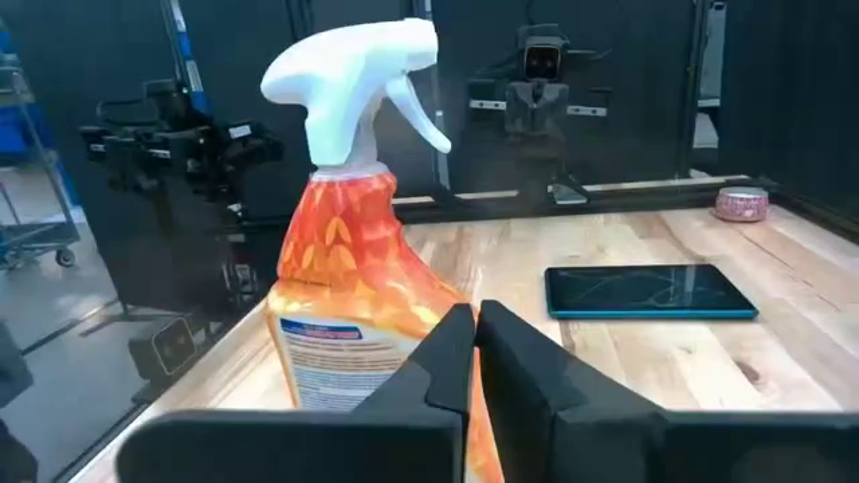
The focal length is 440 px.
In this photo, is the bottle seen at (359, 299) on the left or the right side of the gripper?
left

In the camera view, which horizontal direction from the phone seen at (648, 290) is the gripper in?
left

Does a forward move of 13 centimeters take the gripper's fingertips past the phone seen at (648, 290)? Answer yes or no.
No

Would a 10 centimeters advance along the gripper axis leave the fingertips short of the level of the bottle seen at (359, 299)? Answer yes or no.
No

